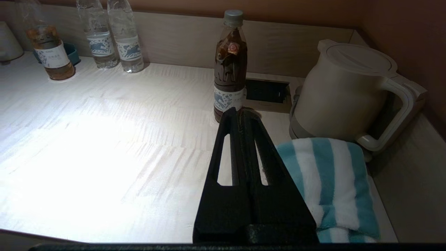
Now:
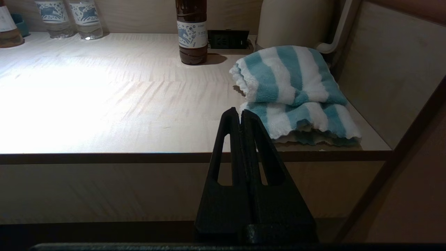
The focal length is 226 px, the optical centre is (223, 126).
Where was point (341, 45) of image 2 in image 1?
[386, 147]
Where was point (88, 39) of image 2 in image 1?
[129, 72]
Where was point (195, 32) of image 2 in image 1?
[231, 100]
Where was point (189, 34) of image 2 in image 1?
[225, 100]
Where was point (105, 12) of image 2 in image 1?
[147, 45]
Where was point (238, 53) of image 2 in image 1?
[274, 109]
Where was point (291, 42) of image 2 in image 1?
[331, 129]
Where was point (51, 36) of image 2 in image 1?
[98, 65]
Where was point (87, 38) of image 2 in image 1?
[129, 71]
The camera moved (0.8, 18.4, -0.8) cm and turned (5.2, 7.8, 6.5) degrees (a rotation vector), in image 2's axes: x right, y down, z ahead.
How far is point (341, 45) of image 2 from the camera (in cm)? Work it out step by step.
Same point in image 1: (386, 147)
Lens distortion: small
With the camera's turn undone = (386, 147) rotated by (-5.2, -7.8, -6.5) degrees = (347, 150)
Parallax in y = 150 - 45 = 105 px
Pixels from centre = 150 - 126 = 24 px
Depth = (focal length · move down - pixels from centre · move ahead) / parallax = (226 · 18.4 - 24 · (-0.8)) / 105 = (4158.4 - (-19.2)) / 105 = 4177.6 / 105 = 39.8 cm
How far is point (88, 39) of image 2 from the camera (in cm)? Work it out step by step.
Same point in image 1: (129, 72)
Lens distortion: small
With the camera's turn undone = (129, 72) rotated by (-5.2, -7.8, -6.5) degrees = (88, 104)
Parallax in y = 104 - 39 = 65 px
Pixels from centre = 104 - 126 = -22 px
Depth = (focal length · move down - pixels from centre · move ahead) / parallax = (226 · 18.4 - (-22) · (-0.8)) / 65 = (4158.4 - 17.6) / 65 = 4140.8 / 65 = 63.7 cm
